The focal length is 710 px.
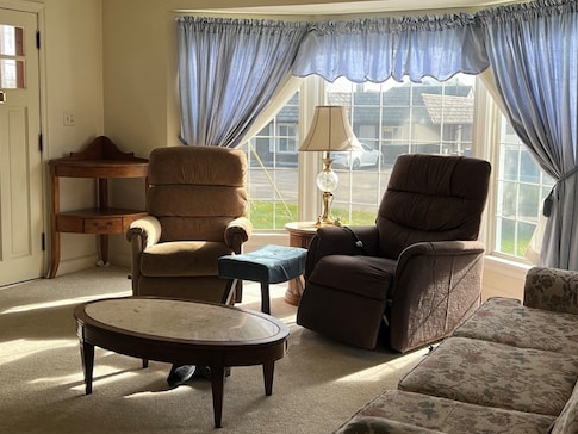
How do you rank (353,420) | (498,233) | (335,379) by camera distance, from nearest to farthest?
(353,420)
(335,379)
(498,233)

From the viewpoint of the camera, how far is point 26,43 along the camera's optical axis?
16.6 ft

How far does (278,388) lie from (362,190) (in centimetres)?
242

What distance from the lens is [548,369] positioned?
238 cm

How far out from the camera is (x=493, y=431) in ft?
6.32

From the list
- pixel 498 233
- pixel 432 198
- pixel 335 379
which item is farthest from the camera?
pixel 498 233

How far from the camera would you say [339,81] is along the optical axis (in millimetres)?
5405

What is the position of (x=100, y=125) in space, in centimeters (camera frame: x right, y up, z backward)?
(-151, 73, -573)

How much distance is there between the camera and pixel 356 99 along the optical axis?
535cm

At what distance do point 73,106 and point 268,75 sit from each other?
4.98ft

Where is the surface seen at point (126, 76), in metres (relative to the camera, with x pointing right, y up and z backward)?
(-1.27, 1.10, -5.59)

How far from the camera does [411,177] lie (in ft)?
14.1

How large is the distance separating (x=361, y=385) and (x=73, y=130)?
129 inches

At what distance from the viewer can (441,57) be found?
15.8ft

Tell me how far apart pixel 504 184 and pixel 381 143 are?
0.97 m

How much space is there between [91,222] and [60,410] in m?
2.31

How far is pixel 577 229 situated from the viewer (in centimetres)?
406

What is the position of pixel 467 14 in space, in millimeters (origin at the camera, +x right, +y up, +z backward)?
(1205, 1362, -4666)

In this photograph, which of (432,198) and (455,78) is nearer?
(432,198)

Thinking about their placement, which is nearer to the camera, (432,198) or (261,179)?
(432,198)

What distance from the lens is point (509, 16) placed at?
4389 mm

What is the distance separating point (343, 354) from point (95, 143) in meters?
2.89
